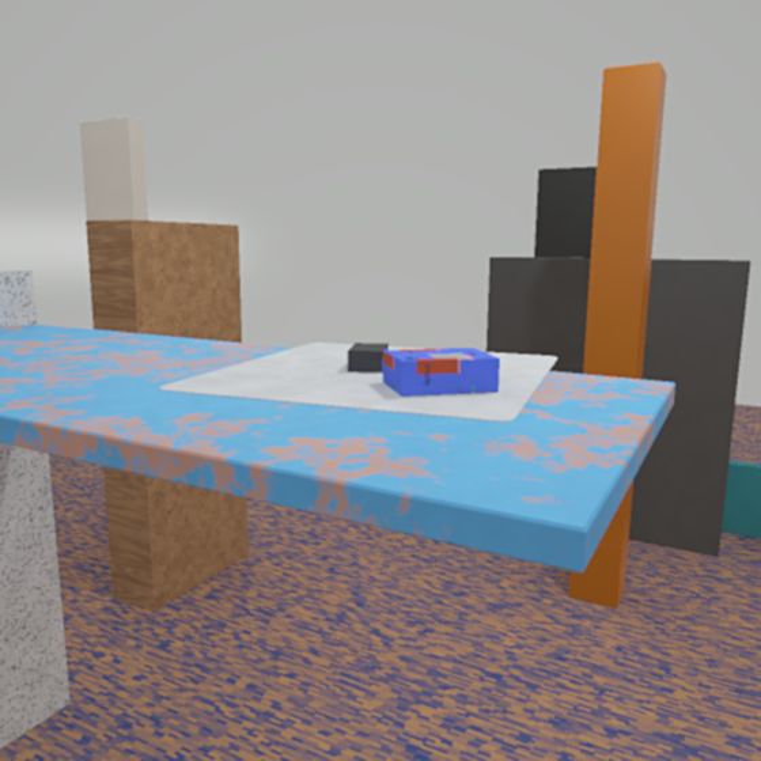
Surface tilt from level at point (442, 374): 90 deg
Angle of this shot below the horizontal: 11 deg
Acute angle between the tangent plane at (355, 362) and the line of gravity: 0 deg
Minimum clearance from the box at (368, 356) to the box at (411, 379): 5.9 cm
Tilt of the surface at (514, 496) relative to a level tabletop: 0 deg
